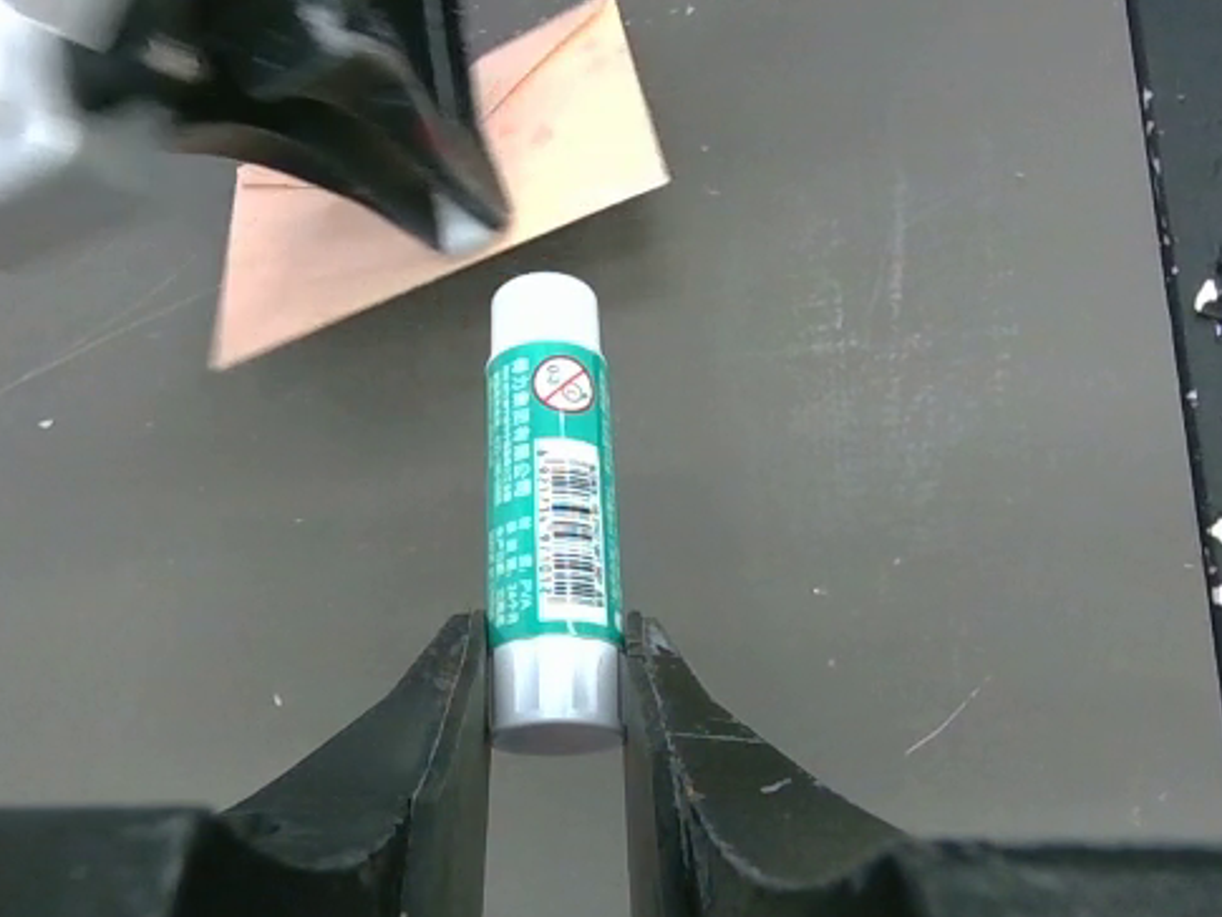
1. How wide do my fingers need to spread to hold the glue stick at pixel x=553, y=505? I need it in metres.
0.018 metres
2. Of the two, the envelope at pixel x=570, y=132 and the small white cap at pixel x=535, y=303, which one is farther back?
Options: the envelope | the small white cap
the envelope
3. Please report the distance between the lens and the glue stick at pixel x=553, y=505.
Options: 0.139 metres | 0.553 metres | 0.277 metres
0.139 metres
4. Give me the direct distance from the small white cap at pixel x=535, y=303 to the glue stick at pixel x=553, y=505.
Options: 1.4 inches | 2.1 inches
1.4 inches
